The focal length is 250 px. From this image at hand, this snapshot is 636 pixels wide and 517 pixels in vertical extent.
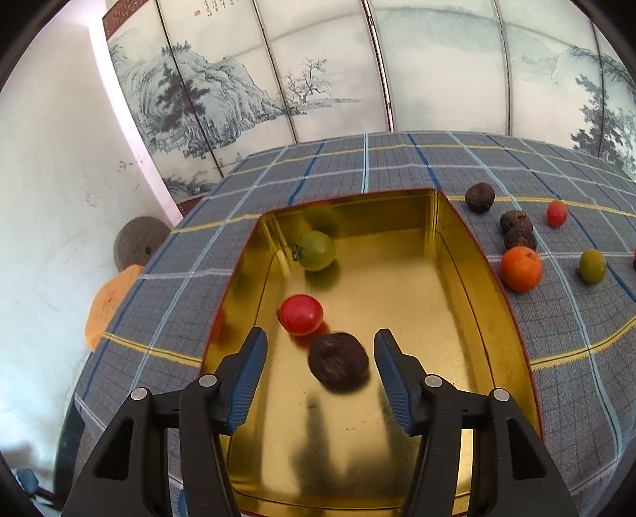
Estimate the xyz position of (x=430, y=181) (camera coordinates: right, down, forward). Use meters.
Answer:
(0.156, -0.123, 0.301)

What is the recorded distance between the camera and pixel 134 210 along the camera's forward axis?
122.3 cm

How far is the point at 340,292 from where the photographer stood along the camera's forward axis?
204 mm

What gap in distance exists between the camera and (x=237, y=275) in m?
0.178

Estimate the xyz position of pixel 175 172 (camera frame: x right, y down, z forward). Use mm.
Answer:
(-921, -622, 1284)

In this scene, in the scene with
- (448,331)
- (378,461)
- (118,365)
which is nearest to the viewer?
(378,461)

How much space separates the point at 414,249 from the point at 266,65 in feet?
3.653

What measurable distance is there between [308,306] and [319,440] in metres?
0.091

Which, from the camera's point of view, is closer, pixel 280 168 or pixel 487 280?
pixel 487 280

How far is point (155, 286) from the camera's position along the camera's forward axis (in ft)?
0.918

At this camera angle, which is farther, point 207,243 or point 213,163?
point 213,163

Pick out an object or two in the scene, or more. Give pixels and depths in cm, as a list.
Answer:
- red tomato (301, 314): 16.6 cm
- dark wrinkled fruit (337, 368): 13.6 cm
- stone disc (139, 242): 119.6 cm
- green tomato (317, 250): 20.6 cm
- gold tin (396, 302): 18.3 cm
- orange cushion (111, 302): 57.4 cm

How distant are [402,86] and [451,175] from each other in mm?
608

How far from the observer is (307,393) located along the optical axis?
14.8cm

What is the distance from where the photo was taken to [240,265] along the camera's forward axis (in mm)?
183

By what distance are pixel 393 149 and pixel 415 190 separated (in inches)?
10.84

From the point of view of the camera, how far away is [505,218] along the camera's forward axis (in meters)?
0.192

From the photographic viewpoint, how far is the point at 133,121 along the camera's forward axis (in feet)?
3.253
